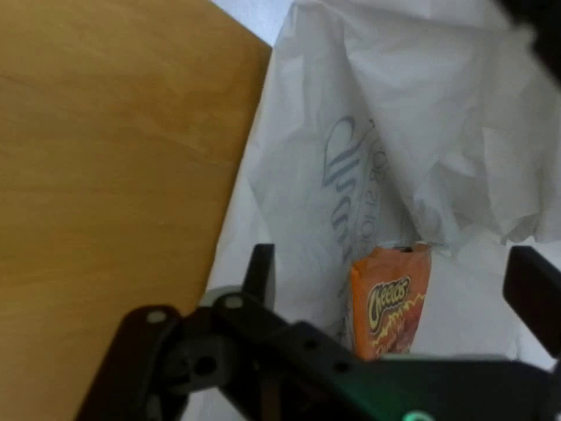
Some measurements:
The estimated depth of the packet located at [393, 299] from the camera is 25 centimeters.
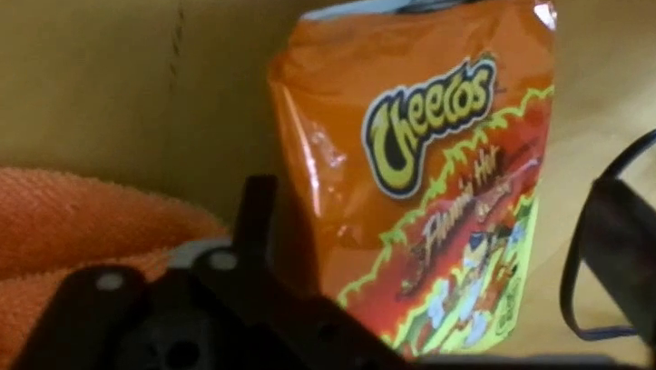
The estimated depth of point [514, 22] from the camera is 19 centimeters.
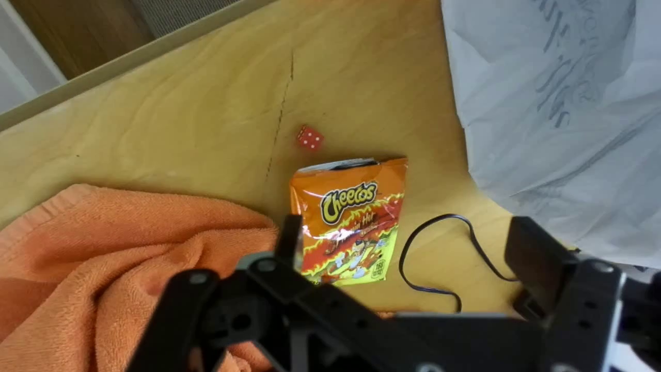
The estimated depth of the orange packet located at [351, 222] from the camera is 32 centimeters.
